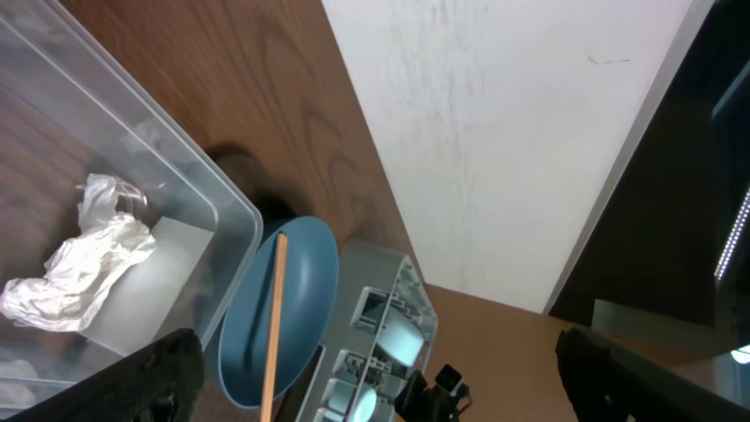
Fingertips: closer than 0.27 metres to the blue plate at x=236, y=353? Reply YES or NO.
NO
